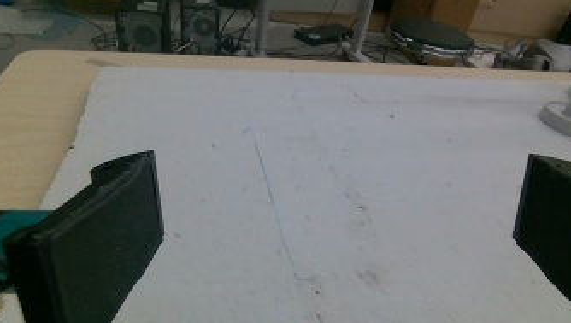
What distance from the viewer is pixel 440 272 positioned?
222 millimetres

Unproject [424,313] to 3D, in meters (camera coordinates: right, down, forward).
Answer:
(0.075, 0.082, 0.199)

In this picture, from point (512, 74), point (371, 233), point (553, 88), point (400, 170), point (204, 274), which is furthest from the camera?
point (512, 74)

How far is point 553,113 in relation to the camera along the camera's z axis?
1.292 ft

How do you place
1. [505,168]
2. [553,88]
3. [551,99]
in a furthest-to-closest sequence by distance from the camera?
[553,88]
[551,99]
[505,168]

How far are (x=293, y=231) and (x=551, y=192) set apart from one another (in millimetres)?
164

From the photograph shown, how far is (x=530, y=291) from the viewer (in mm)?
219

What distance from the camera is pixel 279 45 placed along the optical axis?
7.179 ft

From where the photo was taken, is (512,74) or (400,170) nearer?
(400,170)

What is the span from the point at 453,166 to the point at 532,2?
3.122 metres

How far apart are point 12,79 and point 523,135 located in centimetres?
52.0

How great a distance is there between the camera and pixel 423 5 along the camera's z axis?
7.088 ft

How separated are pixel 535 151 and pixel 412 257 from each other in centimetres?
22.1

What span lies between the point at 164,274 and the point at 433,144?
0.254 m

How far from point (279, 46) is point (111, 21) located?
97.4 centimetres

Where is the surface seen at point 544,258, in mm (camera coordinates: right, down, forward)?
(62, 23, 87)

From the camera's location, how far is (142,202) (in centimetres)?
8.2

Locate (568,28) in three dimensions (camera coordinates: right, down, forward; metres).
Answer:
(2.064, -0.972, 2.558)

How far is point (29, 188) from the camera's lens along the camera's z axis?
0.260 meters

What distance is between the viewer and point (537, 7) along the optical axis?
266.7 centimetres

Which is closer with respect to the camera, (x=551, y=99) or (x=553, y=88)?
(x=551, y=99)

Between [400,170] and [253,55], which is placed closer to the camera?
[400,170]

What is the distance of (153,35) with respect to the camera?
1.396 meters
